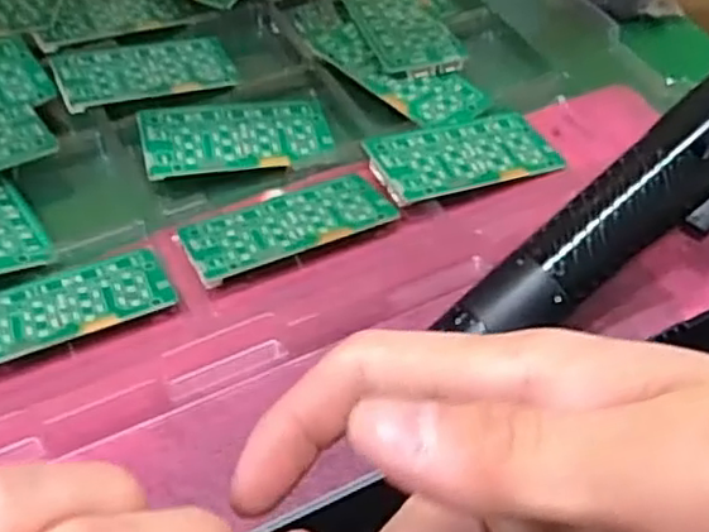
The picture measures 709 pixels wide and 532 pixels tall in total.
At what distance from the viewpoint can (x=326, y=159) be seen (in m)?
0.430

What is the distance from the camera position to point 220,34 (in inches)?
19.50

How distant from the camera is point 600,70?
0.473 metres

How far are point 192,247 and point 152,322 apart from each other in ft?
0.134

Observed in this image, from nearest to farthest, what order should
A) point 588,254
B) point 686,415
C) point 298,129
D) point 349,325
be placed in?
1. point 686,415
2. point 588,254
3. point 349,325
4. point 298,129

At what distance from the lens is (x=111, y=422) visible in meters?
0.333

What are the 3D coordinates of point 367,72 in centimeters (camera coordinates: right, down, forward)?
(0.7, -10.4, 45.4)

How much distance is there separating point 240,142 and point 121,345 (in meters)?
0.127

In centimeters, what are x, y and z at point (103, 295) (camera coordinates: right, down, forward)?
(-10.8, 1.2, 36.3)

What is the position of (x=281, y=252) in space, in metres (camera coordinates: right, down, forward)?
(-0.032, -0.006, 0.373)

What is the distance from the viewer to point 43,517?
129mm

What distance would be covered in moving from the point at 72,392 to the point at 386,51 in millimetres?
246

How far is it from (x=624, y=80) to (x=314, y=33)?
0.573 feet

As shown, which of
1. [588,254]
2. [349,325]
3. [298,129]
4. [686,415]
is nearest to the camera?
[686,415]

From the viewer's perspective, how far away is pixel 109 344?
0.353m

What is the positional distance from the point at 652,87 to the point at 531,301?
0.192 metres

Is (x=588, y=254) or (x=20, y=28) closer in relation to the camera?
(x=588, y=254)

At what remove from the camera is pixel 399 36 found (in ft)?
1.542

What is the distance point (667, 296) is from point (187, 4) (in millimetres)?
330

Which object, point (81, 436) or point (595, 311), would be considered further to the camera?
point (595, 311)

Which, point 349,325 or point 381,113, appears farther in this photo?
point 381,113

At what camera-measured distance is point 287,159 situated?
0.422m

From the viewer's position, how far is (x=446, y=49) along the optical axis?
46.2cm
